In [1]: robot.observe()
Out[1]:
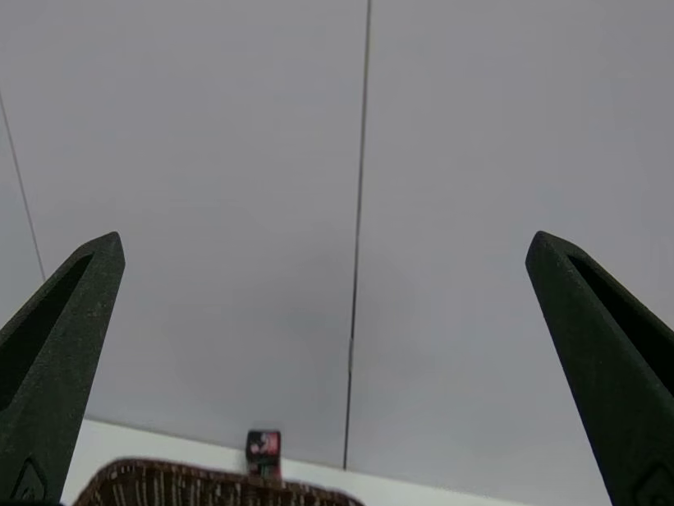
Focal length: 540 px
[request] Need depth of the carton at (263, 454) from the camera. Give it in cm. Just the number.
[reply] 62.1
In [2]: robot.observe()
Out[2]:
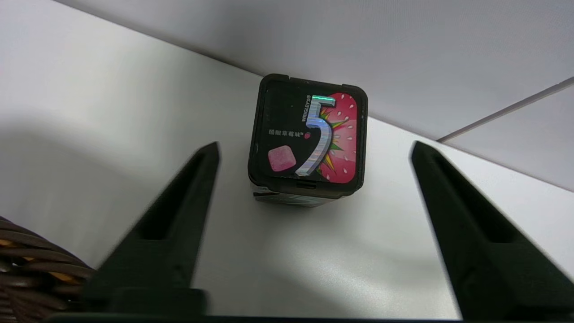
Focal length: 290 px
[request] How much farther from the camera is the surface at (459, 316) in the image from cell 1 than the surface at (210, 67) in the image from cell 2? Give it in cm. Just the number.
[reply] 37.3
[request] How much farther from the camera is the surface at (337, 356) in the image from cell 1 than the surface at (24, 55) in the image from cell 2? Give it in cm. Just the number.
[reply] 42.7
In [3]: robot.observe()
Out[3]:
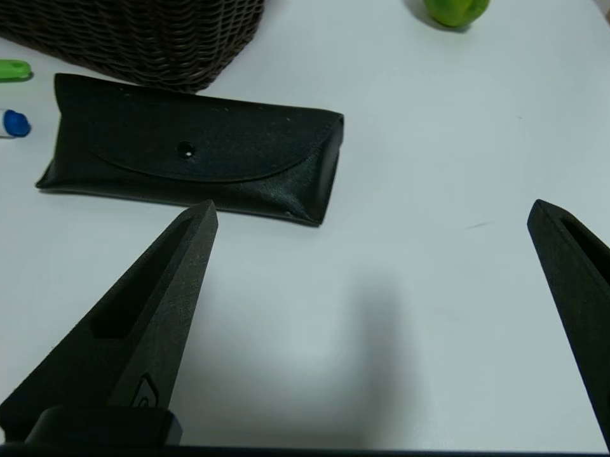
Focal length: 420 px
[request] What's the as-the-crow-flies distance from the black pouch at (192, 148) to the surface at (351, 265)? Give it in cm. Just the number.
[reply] 10.5
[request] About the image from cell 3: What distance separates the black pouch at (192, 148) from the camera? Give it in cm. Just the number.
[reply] 22.4
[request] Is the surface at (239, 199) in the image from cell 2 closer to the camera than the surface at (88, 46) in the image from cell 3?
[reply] Yep
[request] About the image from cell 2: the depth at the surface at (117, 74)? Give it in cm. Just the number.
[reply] 17.7
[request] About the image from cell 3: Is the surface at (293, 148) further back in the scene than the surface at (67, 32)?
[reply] Nope
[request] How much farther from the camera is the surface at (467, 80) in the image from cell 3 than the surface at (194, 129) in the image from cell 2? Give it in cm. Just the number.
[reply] 17.1
